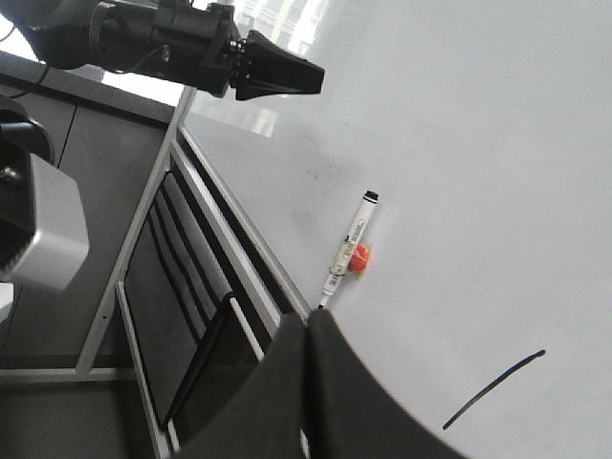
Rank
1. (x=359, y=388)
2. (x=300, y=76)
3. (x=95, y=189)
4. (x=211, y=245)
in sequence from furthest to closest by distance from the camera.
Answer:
(x=95, y=189), (x=211, y=245), (x=300, y=76), (x=359, y=388)

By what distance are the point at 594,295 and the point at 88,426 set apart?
133.4cm

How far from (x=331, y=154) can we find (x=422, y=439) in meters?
0.510

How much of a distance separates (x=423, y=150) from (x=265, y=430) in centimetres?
40.7

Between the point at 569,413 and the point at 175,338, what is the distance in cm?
66.4

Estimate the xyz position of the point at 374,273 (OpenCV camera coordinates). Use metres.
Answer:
(0.064, 0.054, 0.468)

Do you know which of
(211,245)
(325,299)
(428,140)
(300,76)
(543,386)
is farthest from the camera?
(211,245)

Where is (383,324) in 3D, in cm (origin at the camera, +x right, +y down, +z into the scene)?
(7.0, 10.0, 44.3)

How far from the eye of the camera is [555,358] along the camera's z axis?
0.319 m

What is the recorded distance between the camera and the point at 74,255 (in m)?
0.224

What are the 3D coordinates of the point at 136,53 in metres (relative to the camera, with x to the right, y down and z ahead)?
(-0.137, -0.132, 0.373)

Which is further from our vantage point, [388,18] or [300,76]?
[388,18]

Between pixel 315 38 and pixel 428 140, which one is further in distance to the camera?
pixel 315 38

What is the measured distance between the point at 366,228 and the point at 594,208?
217mm

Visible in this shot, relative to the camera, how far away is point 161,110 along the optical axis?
0.998 m

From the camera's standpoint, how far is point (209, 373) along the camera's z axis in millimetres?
744

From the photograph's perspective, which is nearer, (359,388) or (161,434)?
(359,388)

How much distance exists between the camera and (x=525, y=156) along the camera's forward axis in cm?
36.2

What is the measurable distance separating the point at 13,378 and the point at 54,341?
0.478 ft

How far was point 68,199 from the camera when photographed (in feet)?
0.820

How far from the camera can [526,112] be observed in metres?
0.367

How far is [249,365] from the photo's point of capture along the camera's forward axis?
2.129 ft

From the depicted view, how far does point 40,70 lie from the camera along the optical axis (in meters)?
0.868
